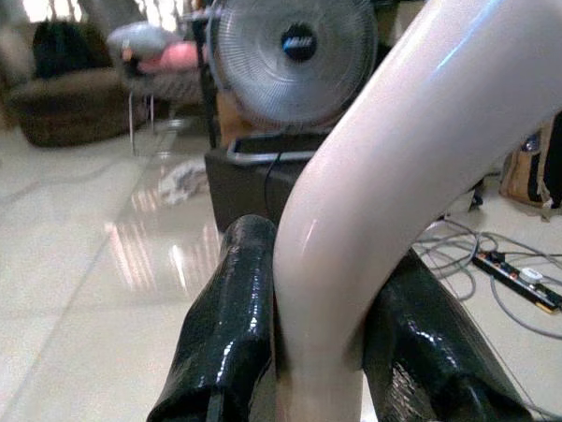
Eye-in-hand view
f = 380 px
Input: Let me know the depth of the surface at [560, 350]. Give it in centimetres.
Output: 80.5
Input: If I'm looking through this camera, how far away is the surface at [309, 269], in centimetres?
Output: 6.4
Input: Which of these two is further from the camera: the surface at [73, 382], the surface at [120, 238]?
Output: surface at [120, 238]
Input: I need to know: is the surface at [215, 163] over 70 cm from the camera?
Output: Yes
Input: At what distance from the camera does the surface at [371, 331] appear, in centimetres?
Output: 6.9
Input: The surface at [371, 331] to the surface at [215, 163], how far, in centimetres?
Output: 106.1
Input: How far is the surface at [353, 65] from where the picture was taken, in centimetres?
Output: 96.3
